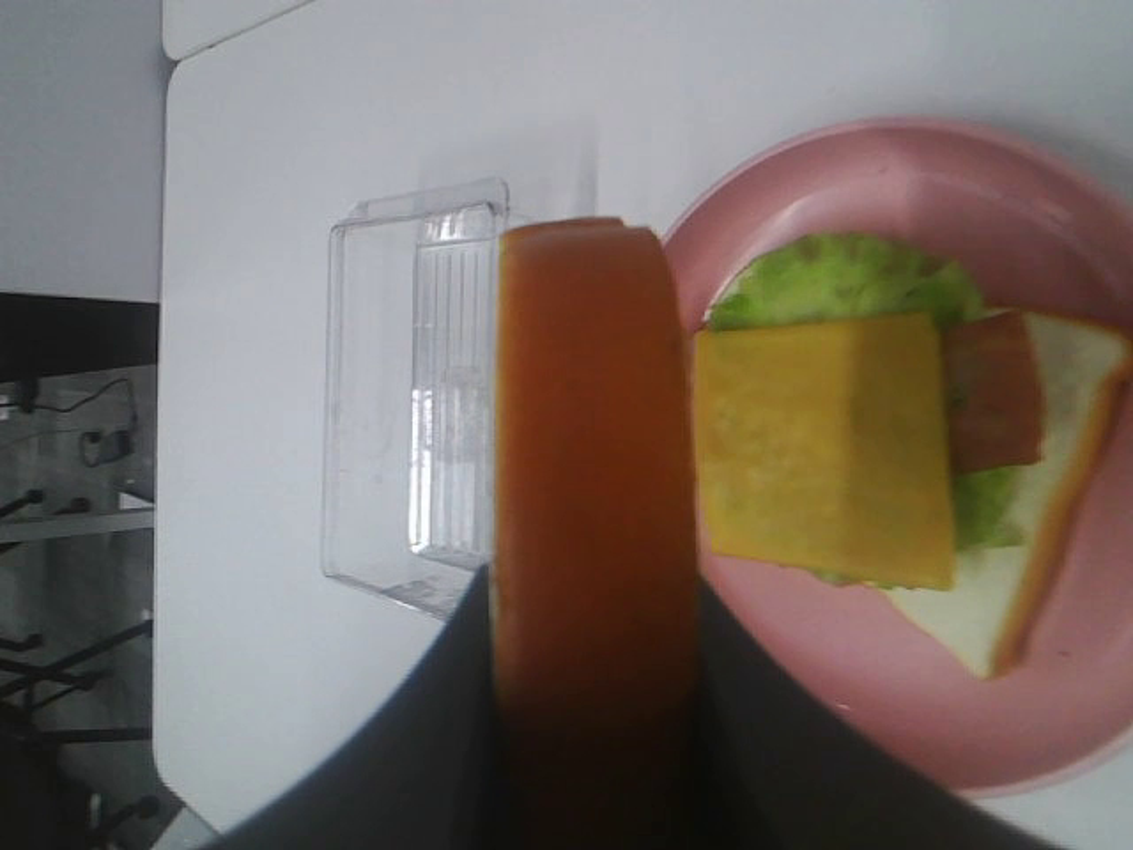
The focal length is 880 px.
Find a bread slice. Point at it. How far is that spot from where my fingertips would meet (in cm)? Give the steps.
Where the fingertips would meet: pixel (567, 623), depth: about 12.0 cm
Bread slice: pixel (981, 618), depth: about 25.8 cm
Ahead = object depth - fingertip depth = 25.8 - 12.0 = 13.8 cm
Right of the fingertips: about 12.0 cm
Down from the fingertips: about 3.4 cm
Total distance = sqrt(ahead^2 + right^2 + down^2) = sqrt(13.8^2 + 12.0^2 + 3.4^2) = 18.6 cm
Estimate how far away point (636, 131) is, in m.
0.38
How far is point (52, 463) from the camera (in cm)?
295.2
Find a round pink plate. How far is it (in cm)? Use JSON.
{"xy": [962, 190], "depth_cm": 27.9}
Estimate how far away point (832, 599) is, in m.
0.31
